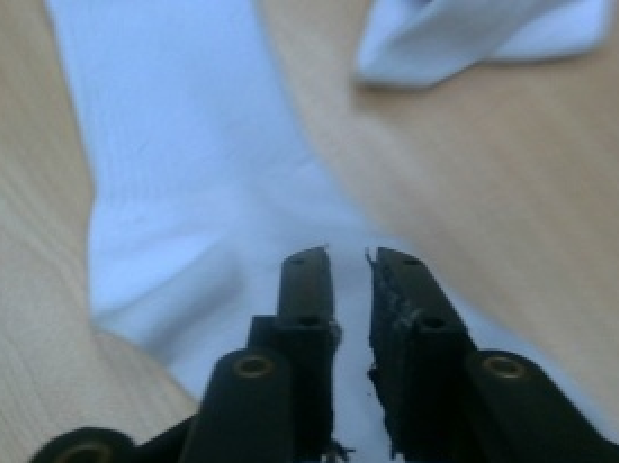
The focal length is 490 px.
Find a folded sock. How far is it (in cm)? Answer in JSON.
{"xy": [476, 34], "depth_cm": 18.0}
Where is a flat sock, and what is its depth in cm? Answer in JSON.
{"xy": [163, 169], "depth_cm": 16.1}
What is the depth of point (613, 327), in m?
0.164
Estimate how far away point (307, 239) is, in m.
0.161
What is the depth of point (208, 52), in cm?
17.1
